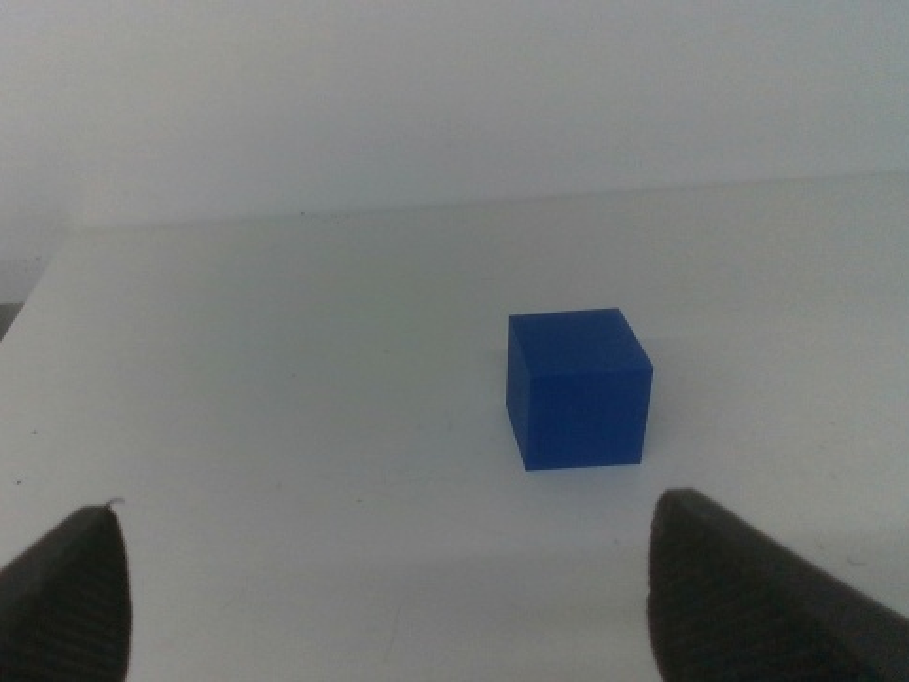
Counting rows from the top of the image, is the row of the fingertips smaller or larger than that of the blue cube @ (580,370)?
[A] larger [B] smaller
A
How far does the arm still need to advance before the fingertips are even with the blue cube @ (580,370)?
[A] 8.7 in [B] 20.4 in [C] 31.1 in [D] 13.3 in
A
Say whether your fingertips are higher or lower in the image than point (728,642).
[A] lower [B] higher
B
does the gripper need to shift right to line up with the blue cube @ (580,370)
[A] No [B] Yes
B
